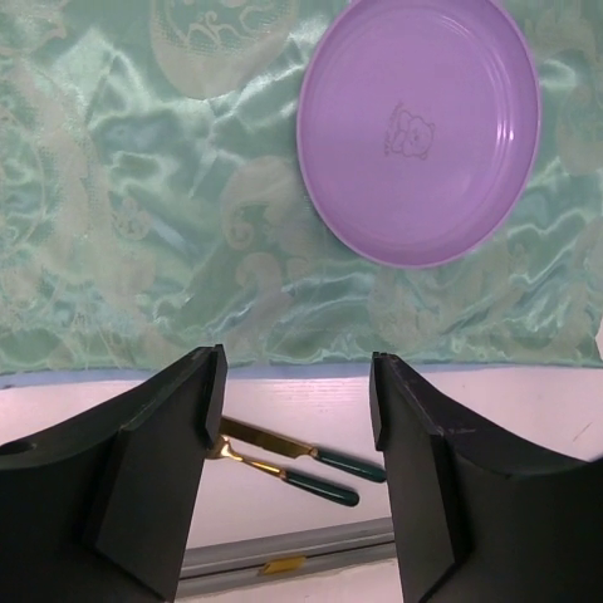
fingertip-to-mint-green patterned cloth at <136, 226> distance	21.7 cm.
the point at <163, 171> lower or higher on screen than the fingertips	Higher.
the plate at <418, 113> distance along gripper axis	26.2 cm.
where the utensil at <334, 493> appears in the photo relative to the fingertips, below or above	Below.
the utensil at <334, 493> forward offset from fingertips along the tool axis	6.8 cm.
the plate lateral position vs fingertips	8.2 cm right.
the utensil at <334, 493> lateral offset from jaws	2.4 cm right.
